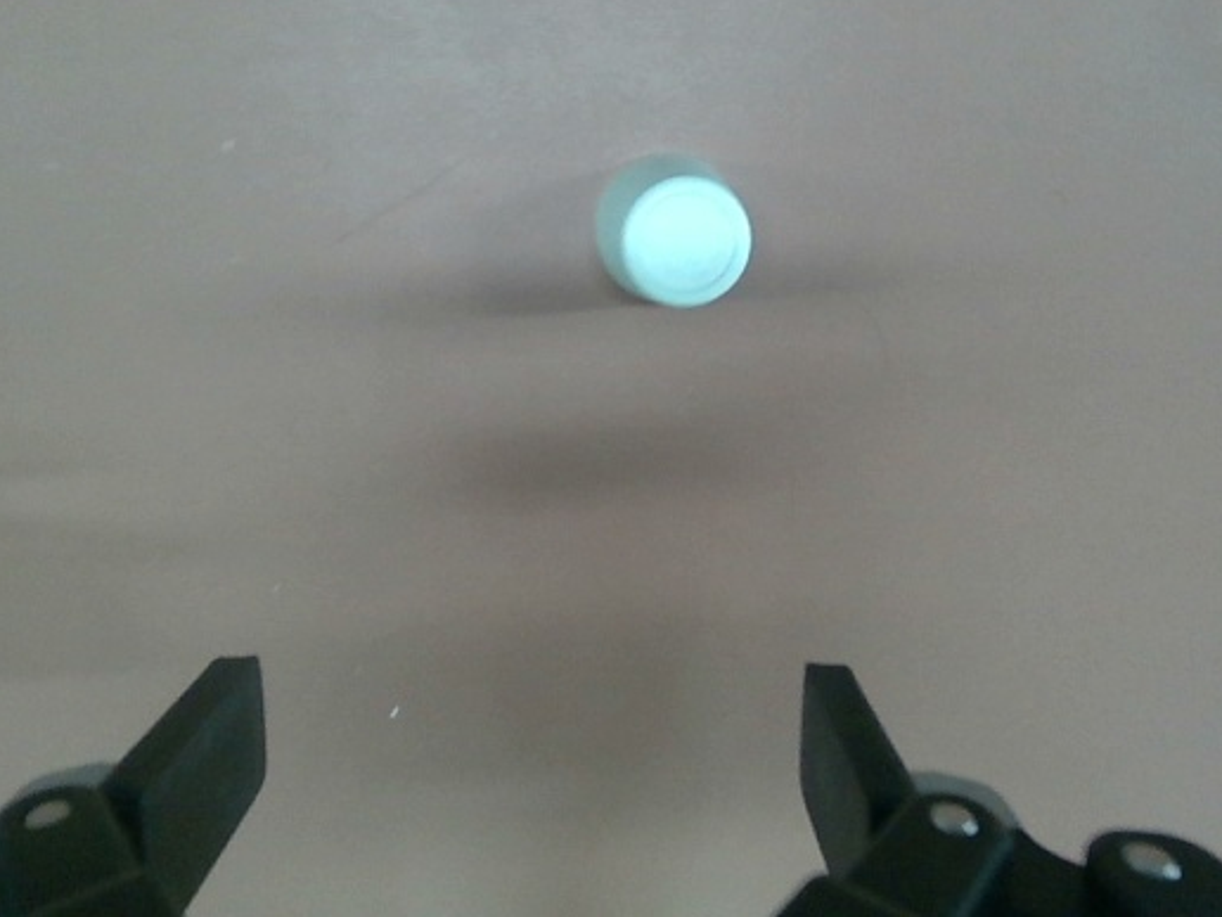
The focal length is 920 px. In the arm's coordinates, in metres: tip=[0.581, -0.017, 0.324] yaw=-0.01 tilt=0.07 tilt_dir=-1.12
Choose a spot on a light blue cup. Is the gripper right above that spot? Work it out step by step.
Light blue cup: pixel (673, 228)
Where the gripper would land: (556, 352)
Offset right in the picture: about 0.053 m
Offset up in the picture: about 0.069 m
Picture right, in the arm's axes = (cos(yaw), sin(yaw)) = (cos(-0.01), sin(-0.01)) = (1.000, -0.010)
Picture up, in the arm's axes = (-sin(yaw), cos(yaw)) = (0.010, 1.000)
Move = offset right * picture right + offset up * picture up = 0.053 * (1.000, -0.010) + 0.069 * (0.010, 1.000) = (0.054, 0.068) m
New position = tip + move = (0.581, -0.017) + (0.054, 0.068) = (0.635, 0.051) m
Length of the move = sqrt(0.054^2 + 0.068^2) = 0.087 m
Lined up (within 0.02 m)? 0.087 >= 0.02, so no
